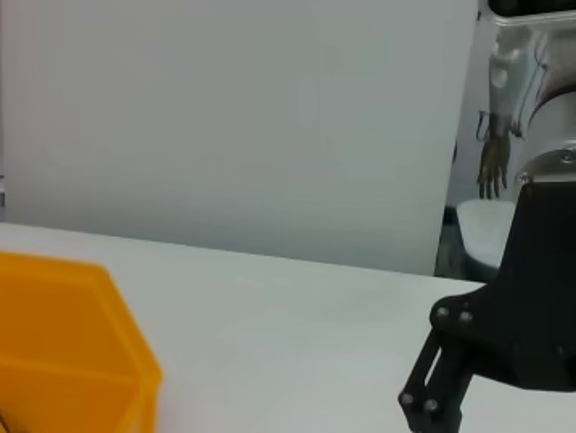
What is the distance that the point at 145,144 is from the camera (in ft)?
2.832

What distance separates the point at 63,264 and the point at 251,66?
35.4 cm

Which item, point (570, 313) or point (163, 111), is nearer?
point (570, 313)

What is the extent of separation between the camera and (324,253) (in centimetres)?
87.5

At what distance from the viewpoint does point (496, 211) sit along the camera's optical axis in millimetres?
2255

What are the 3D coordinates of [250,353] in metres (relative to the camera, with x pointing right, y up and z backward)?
(-0.027, -0.096, -0.685)

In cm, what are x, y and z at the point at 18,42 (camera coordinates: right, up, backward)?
(-23.2, 15.0, -84.7)

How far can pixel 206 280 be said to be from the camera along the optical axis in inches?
30.86

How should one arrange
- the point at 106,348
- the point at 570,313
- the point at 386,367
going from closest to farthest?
1. the point at 570,313
2. the point at 106,348
3. the point at 386,367

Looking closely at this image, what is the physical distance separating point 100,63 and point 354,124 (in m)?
0.224

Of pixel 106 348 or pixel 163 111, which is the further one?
pixel 163 111

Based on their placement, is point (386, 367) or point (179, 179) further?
point (179, 179)

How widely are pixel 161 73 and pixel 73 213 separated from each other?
0.529 feet

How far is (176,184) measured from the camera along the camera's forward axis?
872mm

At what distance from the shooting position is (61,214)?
900 mm

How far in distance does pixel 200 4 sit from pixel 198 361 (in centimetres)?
30.9

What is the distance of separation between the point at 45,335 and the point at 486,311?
243mm

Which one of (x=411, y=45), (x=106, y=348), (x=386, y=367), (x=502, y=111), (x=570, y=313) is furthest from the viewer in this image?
(x=502, y=111)

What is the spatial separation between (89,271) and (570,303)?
0.808 ft

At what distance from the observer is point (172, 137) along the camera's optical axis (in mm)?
857

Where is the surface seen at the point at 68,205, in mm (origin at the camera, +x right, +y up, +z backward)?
(-201, 10, -896)

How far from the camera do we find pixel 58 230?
2.813 feet

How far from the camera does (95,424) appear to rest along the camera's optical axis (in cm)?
53.7
